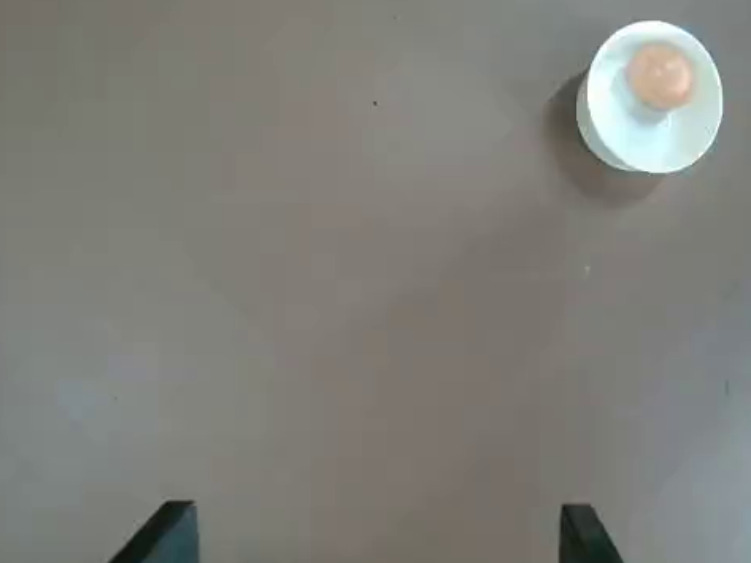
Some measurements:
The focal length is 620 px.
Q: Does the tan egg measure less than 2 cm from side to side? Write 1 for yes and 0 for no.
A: 0
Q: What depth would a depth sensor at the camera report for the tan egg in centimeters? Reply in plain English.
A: The camera depth at the tan egg is 49.2 cm.
